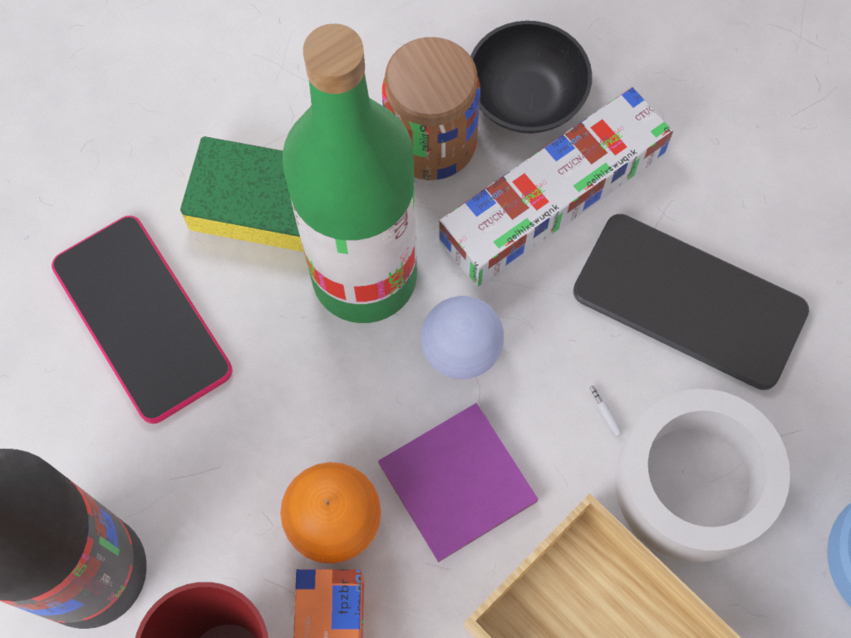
<question>Find the depth of the point at (150, 353).
A: 48.5in
B: 34.6in</question>
<answer>B</answer>
<question>In this picture, how far from the camera is the bottle at pixel (351, 185)?
A: 27.6in
B: 15.8in</question>
<answer>A</answer>
<question>Find the distance between the jar at pixel (435, 104) and the camera.
A: 68.8in
B: 142.9in
C: 33.1in
D: 15.9in</question>
<answer>C</answer>
<question>What distance separates the jar at pixel (435, 104) from the point at (337, 493)?
A: 15.9in
B: 24.2in
C: 10.4in</question>
<answer>C</answer>
<question>Guess how far the point at (648, 205) is from the lens.
A: 52.8in
B: 24.9in
C: 36.3in
D: 76.9in</question>
<answer>C</answer>
<question>Depth to the bowl at pixel (531, 76), please.
A: 83.3in
B: 124.2in
C: 55.9in
D: 37.5in</question>
<answer>D</answer>
<question>Where along the depth axis is the box at pixel (554, 186), counting from the camera?
A: 17.1in
B: 70.8in
C: 144.1in
D: 34.8in</question>
<answer>D</answer>
